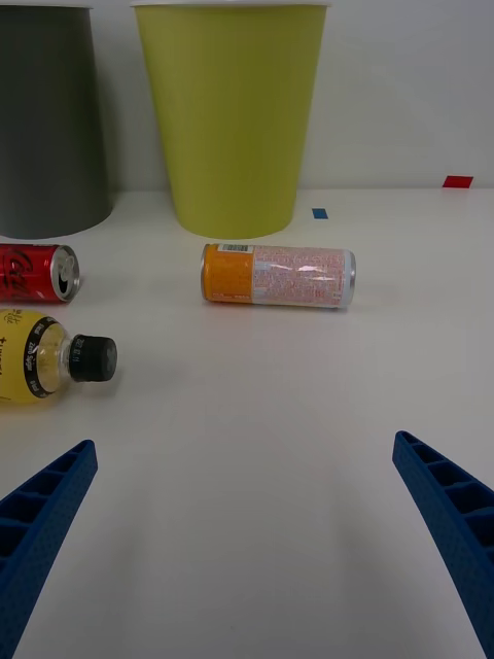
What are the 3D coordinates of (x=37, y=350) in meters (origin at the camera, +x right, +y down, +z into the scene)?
(-0.132, 0.013, 0.254)

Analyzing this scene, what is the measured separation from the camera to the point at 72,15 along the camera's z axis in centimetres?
40.8

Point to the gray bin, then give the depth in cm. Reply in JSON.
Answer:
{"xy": [49, 118], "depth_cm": 43.5}

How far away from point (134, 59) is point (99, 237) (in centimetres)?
24.9

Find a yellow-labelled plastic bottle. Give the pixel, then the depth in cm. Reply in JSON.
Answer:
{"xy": [42, 355], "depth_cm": 25.5}

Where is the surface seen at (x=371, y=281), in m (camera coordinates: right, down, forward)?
(0.131, -0.051, 0.420)

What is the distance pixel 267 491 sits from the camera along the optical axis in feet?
0.762

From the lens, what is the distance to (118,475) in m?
0.240

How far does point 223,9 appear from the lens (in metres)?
0.344

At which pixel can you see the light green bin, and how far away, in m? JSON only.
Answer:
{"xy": [235, 114], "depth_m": 0.405}

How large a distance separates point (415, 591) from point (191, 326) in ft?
0.804

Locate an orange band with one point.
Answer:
(228,276)

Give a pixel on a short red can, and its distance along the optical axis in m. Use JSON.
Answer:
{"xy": [36, 271], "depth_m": 0.355}

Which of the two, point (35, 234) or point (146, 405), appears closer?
point (146, 405)

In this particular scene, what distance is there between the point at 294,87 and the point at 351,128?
219 millimetres

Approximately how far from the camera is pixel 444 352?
330 mm

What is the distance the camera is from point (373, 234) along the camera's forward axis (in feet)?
1.676

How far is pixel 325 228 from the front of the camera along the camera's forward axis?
1.733 feet

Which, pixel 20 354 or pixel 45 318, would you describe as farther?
pixel 45 318

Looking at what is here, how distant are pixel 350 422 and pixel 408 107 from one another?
521 millimetres

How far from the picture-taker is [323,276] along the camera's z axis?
34.4 centimetres

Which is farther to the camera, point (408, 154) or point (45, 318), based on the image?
point (408, 154)
